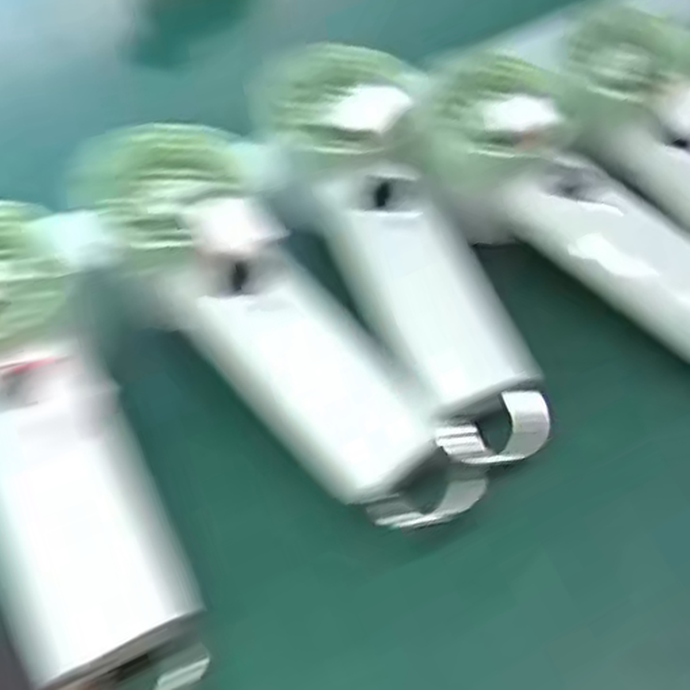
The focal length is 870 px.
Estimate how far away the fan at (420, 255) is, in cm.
35.4
